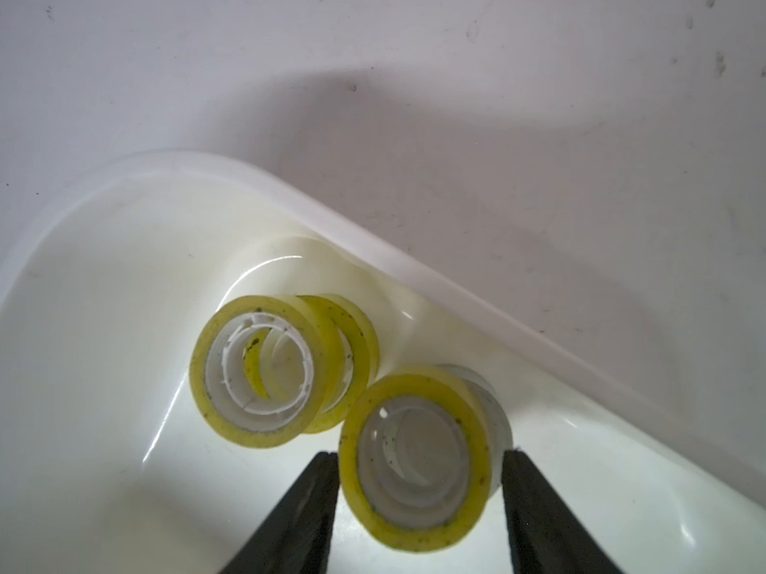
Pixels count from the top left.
**Suppose the image were accidentally flipped left-to-right. On which side of centre would the shallow white plastic storage box located at [106, 198] then be, left or right?**
right

**Placing a thin print of this photo face down on a lightbox and looking down through the paper, which side would the shallow white plastic storage box located at [106, 198] appear on: left or right?**
right

**In a selfie-style mirrored version of this photo, is the shallow white plastic bin located at [80, 398] on the left side?**
no

**Which border of the frame, left or right, lies nearest the shallow white plastic bin located at [80, 398]?**
left

